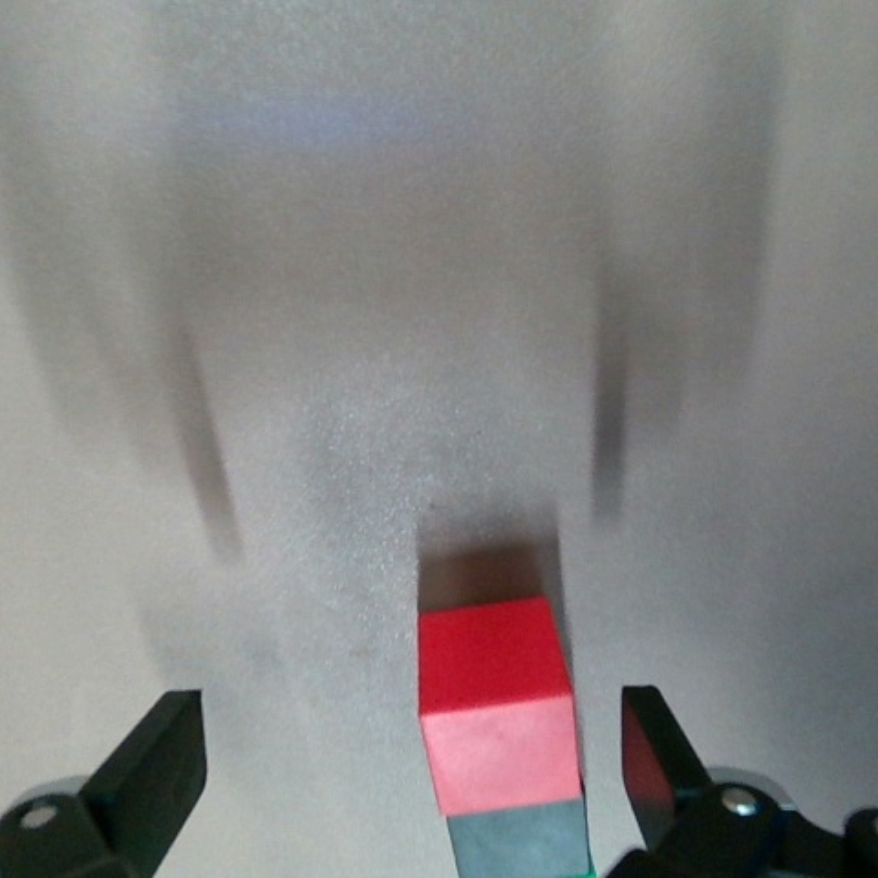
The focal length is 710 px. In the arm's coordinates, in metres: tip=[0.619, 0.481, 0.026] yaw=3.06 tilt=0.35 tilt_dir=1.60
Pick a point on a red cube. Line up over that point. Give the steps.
Red cube: pixel (496, 703)
Going straight down, the gripper lands at: (413, 694)
Gap right in the image ≈ 0.019 m
Gap up in the image ≈ 0.004 m
Image right, in the arm's axes = (cos(yaw), sin(yaw)) = (cos(3.06), sin(3.06)) = (-0.997, 0.082)
Image up, in the arm's axes = (-sin(yaw), cos(yaw)) = (-0.082, -0.997)
Move = gap right * image right + gap up * image up = 0.019 * (-0.997, 0.082) + 0.004 * (-0.082, -0.997) = (-0.019, -0.002) m
Target = tip + move = (0.619, 0.481) + (-0.019, -0.002) = (0.600, 0.479) m
Length of the move = sqrt((-0.019)^2 + (-0.002)^2) = 0.019 m
Already lined up (within 0.02 m)? 0.019 < 0.02, so yes
